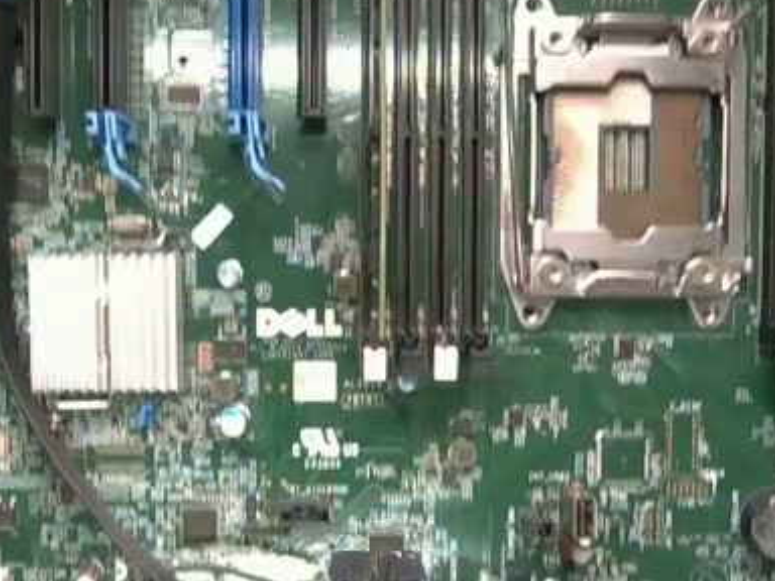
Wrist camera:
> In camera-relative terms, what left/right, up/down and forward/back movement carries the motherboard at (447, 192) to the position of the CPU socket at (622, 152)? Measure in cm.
5 cm to the right, 1 cm up, 0 cm forward.
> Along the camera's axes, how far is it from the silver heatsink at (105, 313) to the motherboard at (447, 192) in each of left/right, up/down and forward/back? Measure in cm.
10 cm to the right, 4 cm up, 0 cm forward.
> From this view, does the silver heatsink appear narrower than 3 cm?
No.
